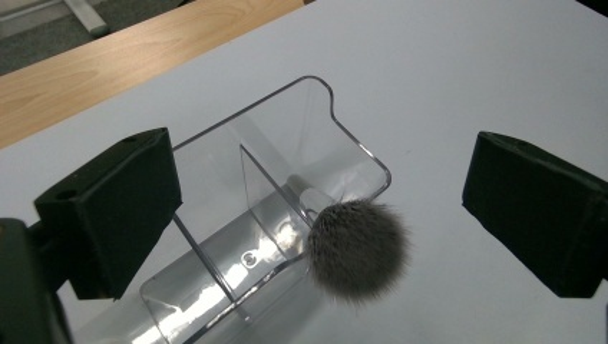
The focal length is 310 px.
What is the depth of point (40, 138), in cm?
22.8
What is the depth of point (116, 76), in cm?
29.0
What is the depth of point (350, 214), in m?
0.08
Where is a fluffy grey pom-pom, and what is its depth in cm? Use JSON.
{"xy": [357, 244], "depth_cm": 7.8}
